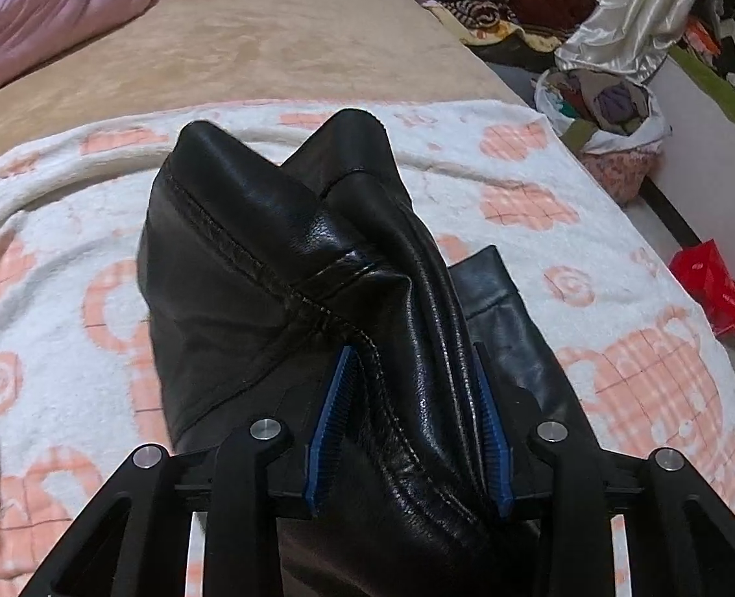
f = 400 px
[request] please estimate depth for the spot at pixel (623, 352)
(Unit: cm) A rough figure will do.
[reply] 35 centimeters, roughly.
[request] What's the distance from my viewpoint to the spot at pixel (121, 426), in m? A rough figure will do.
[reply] The depth is 0.24 meters.
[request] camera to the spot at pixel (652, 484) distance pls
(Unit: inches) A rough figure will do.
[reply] 2 inches from the camera.
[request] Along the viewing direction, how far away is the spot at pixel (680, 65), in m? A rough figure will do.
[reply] About 1.09 meters.
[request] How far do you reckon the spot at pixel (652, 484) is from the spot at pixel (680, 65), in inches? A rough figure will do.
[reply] Roughly 76 inches.
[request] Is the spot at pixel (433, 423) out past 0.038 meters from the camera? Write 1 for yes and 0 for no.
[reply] 1
